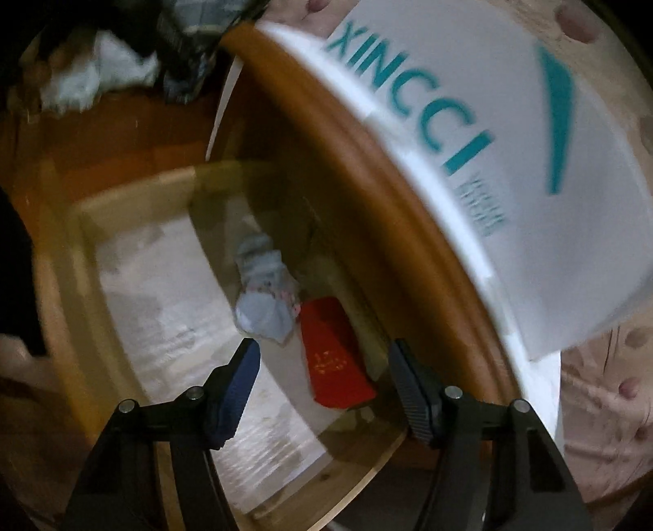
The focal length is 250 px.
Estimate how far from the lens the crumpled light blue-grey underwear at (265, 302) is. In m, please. approximately 0.246 metres
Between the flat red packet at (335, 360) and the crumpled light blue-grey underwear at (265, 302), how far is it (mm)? approximately 93 millimetres
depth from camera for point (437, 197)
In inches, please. approximately 4.1 inches
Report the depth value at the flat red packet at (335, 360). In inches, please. approximately 10.0 inches
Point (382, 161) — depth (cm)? approximately 10.4 centimetres
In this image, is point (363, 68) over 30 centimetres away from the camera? no
